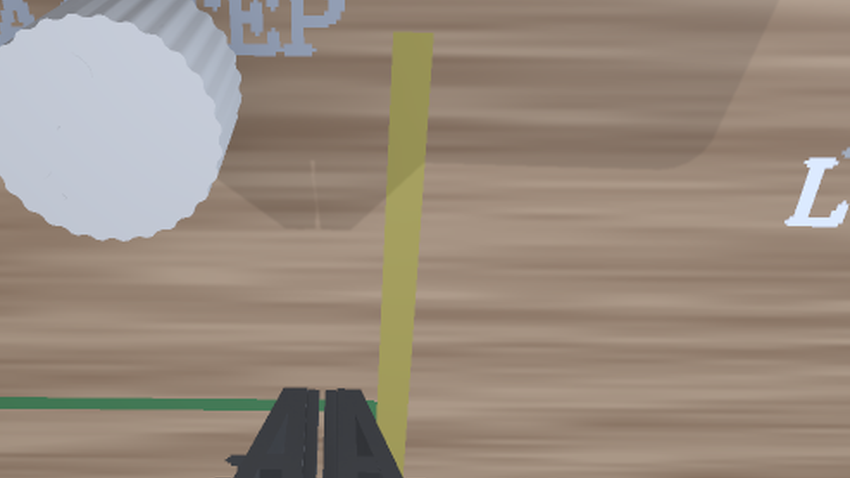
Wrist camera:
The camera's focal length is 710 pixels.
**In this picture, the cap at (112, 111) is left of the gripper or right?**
left

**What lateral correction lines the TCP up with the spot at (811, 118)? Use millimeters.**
98mm right

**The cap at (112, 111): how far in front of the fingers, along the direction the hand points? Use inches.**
0.5in

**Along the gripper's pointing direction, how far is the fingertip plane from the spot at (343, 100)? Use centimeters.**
4.0cm

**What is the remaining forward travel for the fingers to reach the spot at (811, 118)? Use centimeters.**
4.1cm

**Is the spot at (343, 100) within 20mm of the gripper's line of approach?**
no

